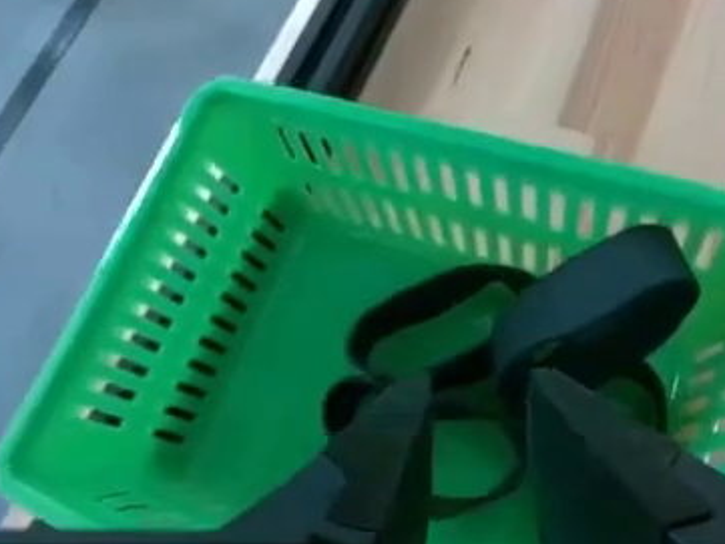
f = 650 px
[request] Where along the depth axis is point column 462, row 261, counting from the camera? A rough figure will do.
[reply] 19 centimetres.
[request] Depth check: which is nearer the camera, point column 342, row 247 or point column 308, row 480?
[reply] Point column 308, row 480.
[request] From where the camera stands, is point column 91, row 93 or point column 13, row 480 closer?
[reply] Point column 13, row 480.
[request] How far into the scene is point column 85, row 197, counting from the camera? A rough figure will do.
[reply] 141 centimetres.
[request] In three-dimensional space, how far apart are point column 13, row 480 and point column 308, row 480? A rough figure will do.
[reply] 11 centimetres.
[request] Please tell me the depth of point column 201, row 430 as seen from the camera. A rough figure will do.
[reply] 19 centimetres.
